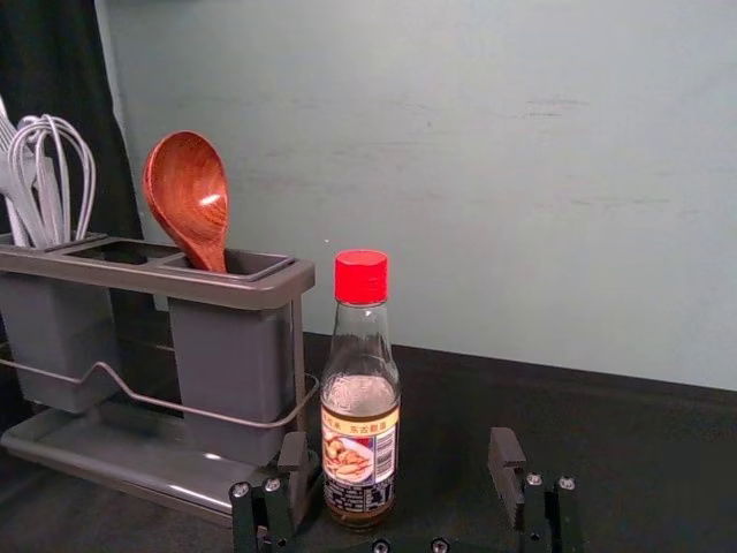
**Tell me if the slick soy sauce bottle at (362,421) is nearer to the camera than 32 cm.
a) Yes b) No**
a) Yes

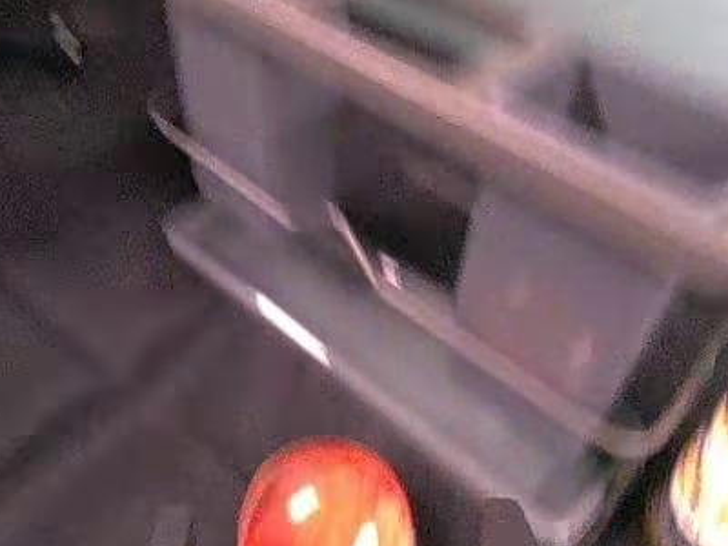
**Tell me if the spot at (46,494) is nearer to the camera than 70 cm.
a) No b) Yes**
b) Yes

